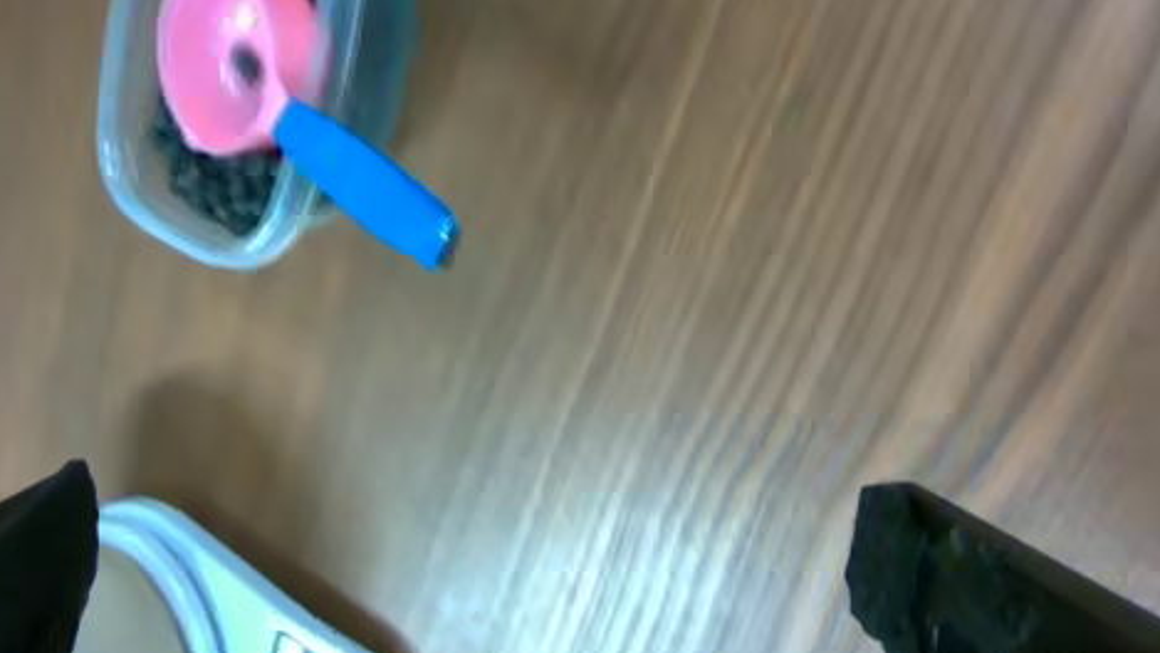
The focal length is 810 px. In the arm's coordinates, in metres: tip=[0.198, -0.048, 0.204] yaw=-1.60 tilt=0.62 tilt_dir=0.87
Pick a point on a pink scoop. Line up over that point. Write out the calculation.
Pink scoop: at (238, 18)
Spot straight below the gripper: (788, 295)
Gap right in the image ~ -0.192 m
Gap up in the image ~ 0.100 m
Image right, in the arm's axes = (cos(yaw), sin(yaw)) = (cos(-1.60), sin(-1.60)) = (-0.029, -1.000)
Image up, in the arm's axes = (-sin(yaw), cos(yaw)) = (1.000, -0.029)
Move = gap right * image right + gap up * image up = -0.192 * (-0.029, -1.000) + 0.100 * (1.000, -0.029) = (0.106, 0.189) m
New position = tip + move = (0.198, -0.048) + (0.106, 0.189) = (0.304, 0.141) m
Distance to move = sqrt(0.106**2 + 0.189**2) = 0.217 m
Lined up before moving (within 0.02 m)? 0.217 >= 0.02, so no
